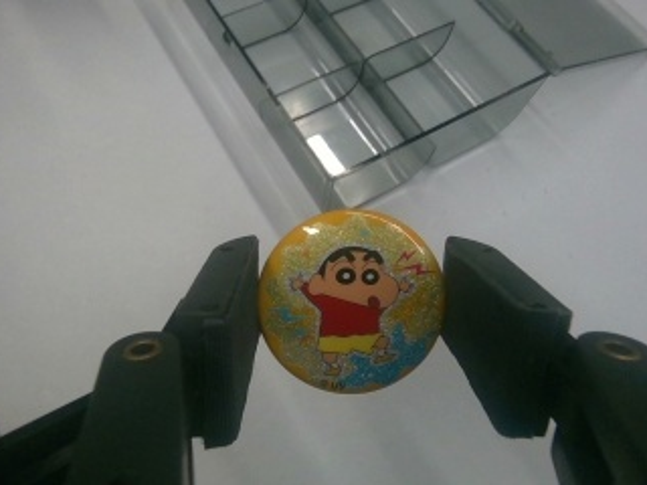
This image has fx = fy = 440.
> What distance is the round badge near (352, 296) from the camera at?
8.4 centimeters
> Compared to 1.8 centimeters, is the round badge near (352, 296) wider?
Yes
